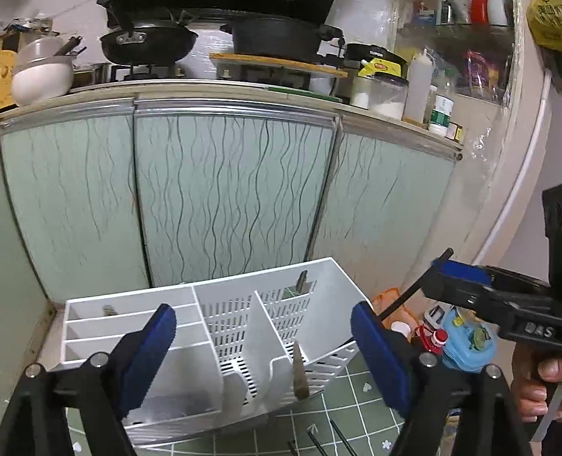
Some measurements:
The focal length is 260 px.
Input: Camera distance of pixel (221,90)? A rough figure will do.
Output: 47 cm
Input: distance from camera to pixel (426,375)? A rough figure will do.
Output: 6 cm
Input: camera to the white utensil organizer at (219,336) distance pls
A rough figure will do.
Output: 24 cm
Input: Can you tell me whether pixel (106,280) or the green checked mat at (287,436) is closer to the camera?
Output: the green checked mat at (287,436)
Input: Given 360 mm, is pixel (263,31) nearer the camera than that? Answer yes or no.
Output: no
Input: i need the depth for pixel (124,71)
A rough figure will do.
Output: 62 cm
